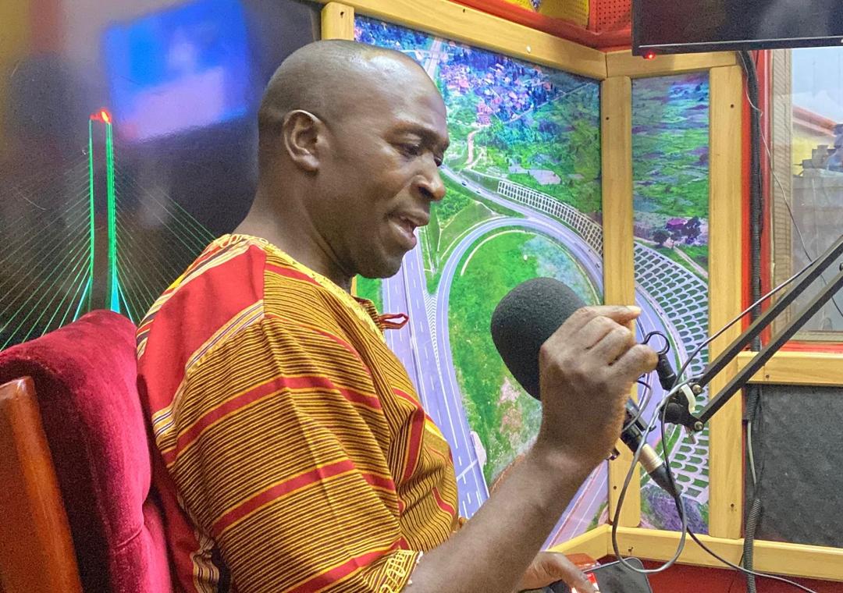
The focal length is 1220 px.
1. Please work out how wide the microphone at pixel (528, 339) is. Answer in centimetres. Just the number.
9.9
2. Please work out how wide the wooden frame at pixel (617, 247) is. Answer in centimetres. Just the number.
4.4
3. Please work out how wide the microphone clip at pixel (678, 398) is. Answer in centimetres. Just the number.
4.0
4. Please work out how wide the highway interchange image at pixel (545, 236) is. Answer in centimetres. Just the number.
72.2
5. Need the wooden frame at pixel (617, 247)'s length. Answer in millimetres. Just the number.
734
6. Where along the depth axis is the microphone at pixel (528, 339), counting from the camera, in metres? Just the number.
1.190
